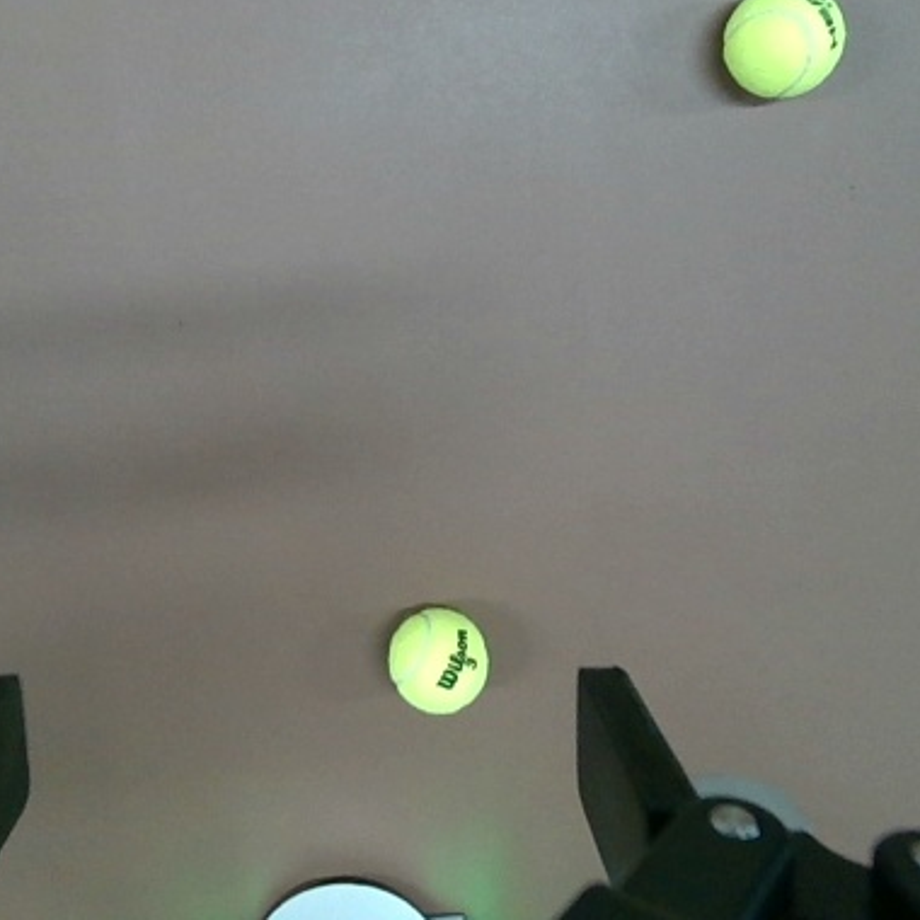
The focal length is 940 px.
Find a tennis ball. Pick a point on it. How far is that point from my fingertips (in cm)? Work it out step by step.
Where the fingertips would meet: pixel (302, 683), depth ≈ 16.4 cm
Tennis ball: pixel (785, 35), depth ≈ 53.5 cm
Ahead = object depth − fingertip depth = 53.5 − 16.4 = 37.1 cm
Right of the fingertips ≈ 25.3 cm
Down from the fingertips ≈ -23.7 cm
Distance = √(ahead² + right² + down²) = √(37.1² + 25.3² + (-23.7)²) = 50.8 cm
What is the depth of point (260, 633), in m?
0.68
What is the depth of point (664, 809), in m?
0.11
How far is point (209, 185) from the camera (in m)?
0.61
